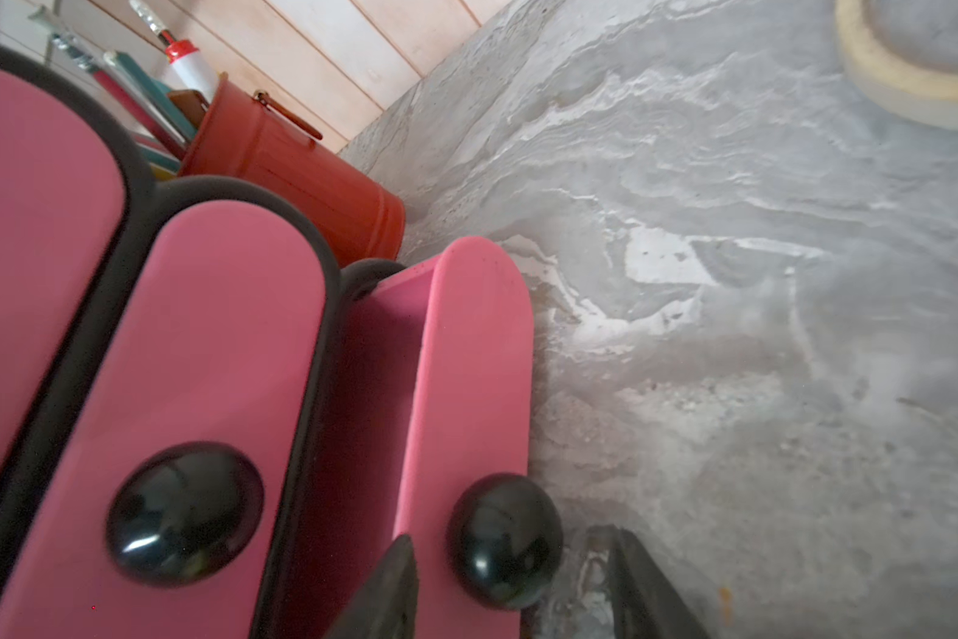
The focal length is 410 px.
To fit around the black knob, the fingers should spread 3.0 centimeters.
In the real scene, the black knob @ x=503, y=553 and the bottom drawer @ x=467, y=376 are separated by 4.9 centimeters, point to point.
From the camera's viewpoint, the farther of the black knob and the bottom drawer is the bottom drawer.
